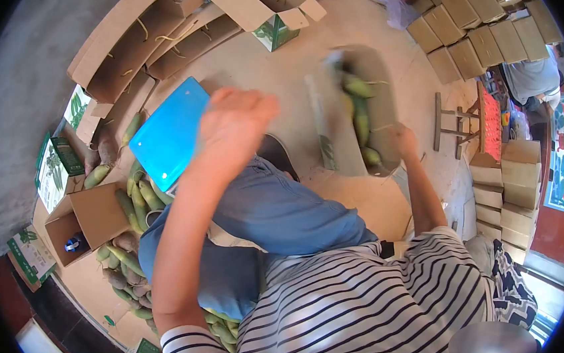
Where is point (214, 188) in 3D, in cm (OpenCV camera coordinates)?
(-7.1, 1.3, 20.9)

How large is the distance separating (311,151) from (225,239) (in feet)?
1.534

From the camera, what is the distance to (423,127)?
78.9 cm

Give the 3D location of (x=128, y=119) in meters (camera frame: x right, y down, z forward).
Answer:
(-0.627, -0.229, 0.643)

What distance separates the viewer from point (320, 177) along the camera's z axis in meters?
0.745

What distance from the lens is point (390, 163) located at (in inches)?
21.19

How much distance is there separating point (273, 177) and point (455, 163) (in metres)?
1.106

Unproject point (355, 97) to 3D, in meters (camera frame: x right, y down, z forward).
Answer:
(0.235, -0.252, 0.591)

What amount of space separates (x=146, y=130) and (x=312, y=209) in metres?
0.586

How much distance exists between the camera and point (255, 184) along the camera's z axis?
0.301m

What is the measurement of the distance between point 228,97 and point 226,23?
675 mm

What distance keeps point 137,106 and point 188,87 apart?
29.0 centimetres

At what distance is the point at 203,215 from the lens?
21.2cm

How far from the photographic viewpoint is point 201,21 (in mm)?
483

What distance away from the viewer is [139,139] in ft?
1.857

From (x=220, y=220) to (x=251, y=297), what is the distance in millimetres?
189

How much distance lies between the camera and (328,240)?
37.7 centimetres

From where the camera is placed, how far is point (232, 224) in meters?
0.298
